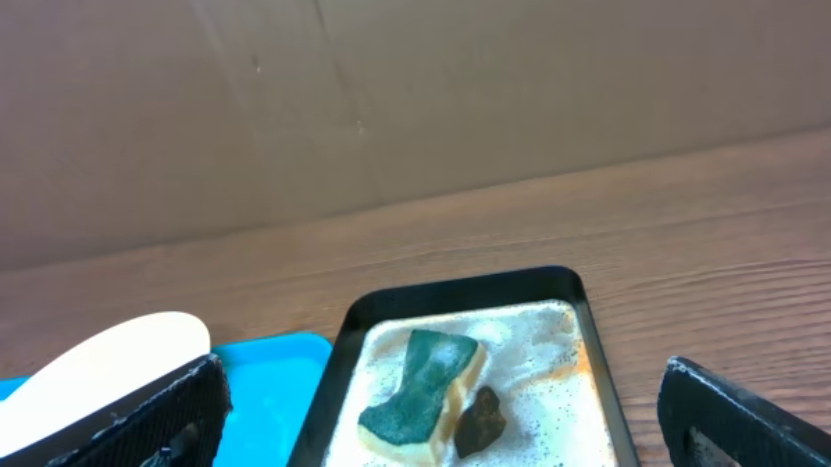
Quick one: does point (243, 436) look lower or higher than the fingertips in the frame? Lower
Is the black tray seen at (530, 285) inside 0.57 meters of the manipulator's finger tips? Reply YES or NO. YES
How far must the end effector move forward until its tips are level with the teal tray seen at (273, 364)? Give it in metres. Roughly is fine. Roughly 0.23 meters
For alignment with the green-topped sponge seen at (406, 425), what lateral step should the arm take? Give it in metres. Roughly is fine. Left by 0.02 meters
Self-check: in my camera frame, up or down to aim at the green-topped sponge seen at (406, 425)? Down
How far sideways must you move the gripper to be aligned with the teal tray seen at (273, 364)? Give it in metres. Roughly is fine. Left by 0.15 meters
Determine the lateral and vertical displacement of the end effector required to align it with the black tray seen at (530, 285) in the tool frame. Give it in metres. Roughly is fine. Right by 0.07 meters, down by 0.13 meters
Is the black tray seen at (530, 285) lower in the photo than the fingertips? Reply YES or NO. NO
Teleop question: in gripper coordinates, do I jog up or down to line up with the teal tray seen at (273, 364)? Down
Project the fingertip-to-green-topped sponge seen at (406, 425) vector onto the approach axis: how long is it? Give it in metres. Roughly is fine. Roughly 0.12 meters
